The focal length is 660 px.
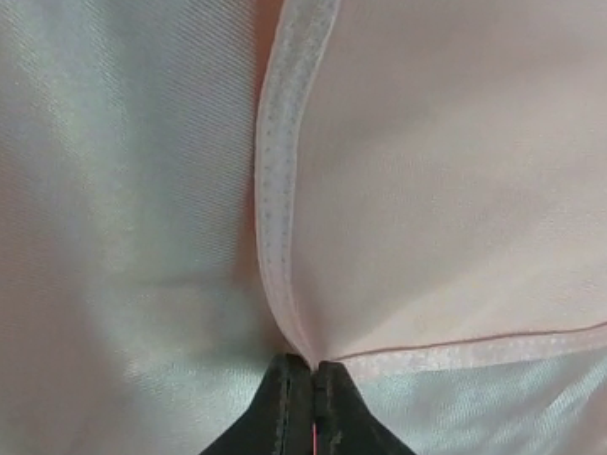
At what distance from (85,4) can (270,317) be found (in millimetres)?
72

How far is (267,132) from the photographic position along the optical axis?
0.121 meters

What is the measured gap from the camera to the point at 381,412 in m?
0.170

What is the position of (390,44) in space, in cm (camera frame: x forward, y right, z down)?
(11.9, 1.5, -3.2)

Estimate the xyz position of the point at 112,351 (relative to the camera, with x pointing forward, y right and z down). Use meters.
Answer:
(0.138, -0.040, 0.026)

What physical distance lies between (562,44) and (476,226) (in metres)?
0.040

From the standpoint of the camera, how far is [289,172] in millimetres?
126

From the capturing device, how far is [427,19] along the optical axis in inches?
4.63

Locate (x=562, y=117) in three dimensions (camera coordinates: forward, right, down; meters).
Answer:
(0.136, 0.053, -0.022)

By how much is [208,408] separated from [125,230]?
0.051 metres

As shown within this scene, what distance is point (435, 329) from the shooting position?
159 mm

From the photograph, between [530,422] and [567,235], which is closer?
[567,235]

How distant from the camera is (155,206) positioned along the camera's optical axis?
0.406 ft

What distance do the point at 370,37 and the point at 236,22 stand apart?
2.3cm

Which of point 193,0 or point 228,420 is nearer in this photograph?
point 193,0

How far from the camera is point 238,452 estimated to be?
0.089 meters

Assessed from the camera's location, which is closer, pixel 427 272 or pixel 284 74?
pixel 284 74

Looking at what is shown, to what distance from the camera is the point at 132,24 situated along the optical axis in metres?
0.107

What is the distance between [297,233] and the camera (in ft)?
0.440

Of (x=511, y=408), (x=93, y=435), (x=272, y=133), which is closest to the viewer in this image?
(x=272, y=133)

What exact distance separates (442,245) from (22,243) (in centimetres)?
8.5

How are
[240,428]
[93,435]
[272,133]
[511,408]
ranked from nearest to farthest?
[240,428] < [272,133] < [93,435] < [511,408]
